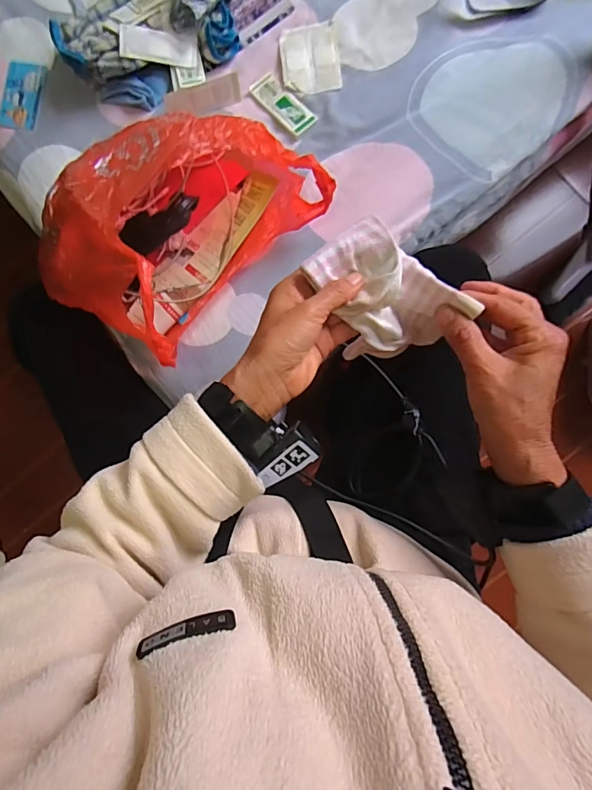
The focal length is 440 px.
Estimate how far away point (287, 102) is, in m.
0.522
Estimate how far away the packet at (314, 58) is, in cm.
52.6
